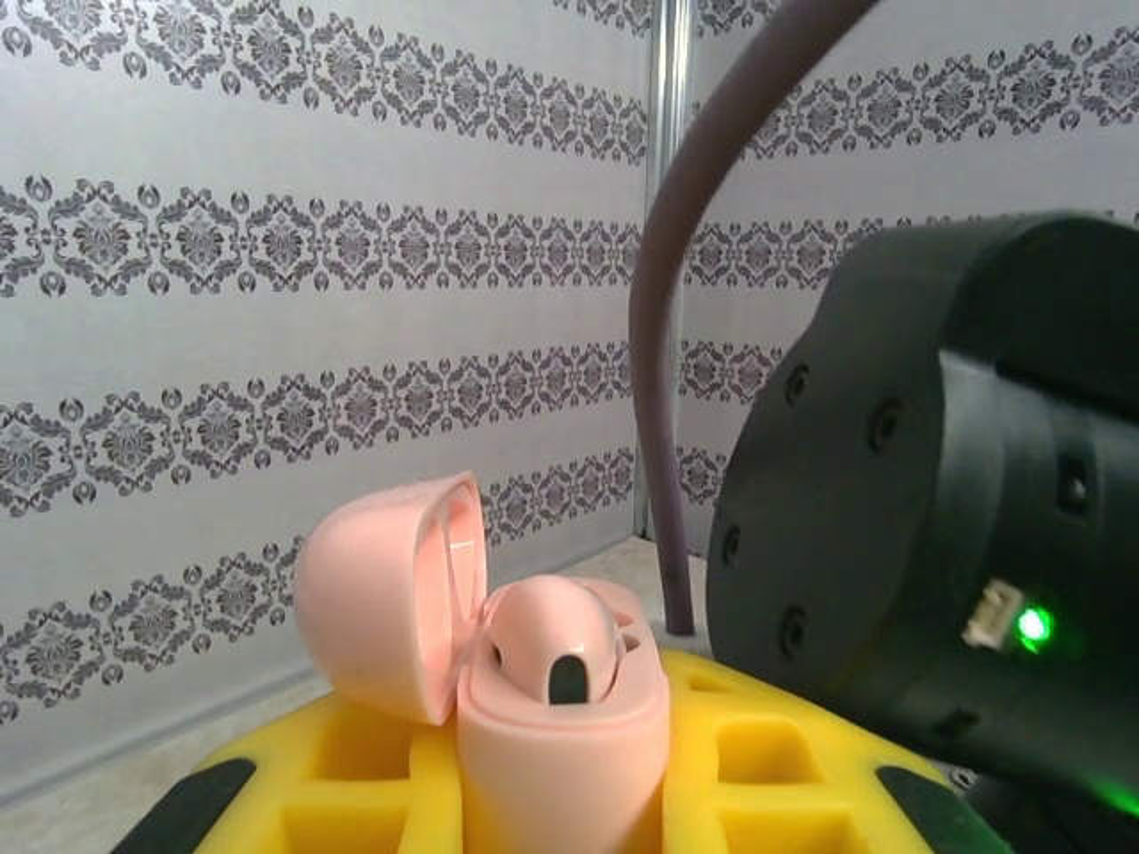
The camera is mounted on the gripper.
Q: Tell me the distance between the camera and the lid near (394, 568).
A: Around 6.3 cm.
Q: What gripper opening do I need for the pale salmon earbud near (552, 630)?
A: Around 1.3 cm.
